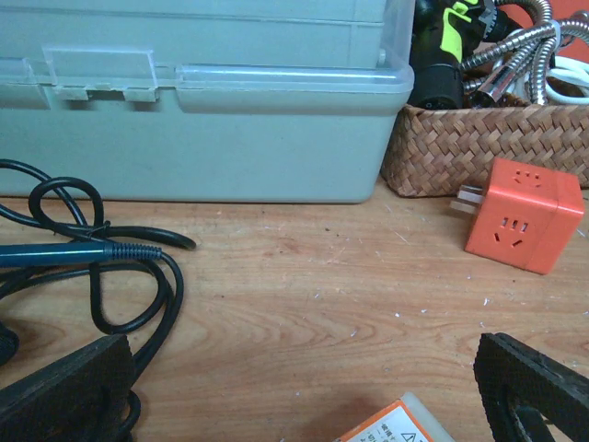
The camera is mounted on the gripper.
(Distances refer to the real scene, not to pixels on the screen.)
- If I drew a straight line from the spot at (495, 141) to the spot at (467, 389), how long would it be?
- Roughly 21.4 cm
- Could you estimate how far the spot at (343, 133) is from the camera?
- Roughly 27.4 cm
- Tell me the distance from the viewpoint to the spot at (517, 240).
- Roughly 25.6 cm
